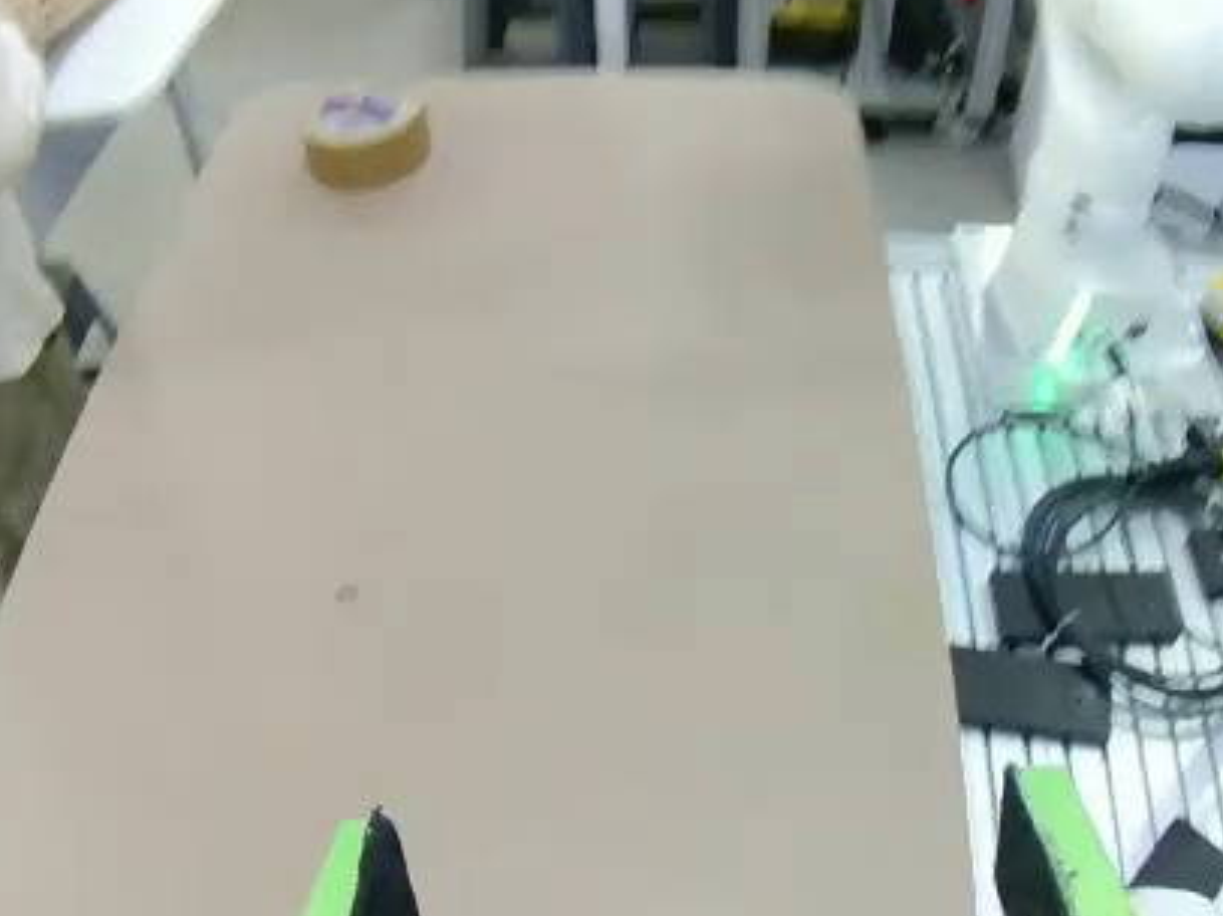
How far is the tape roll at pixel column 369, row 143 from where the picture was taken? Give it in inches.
33.6 in
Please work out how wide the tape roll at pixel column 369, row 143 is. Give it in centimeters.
10.5 cm
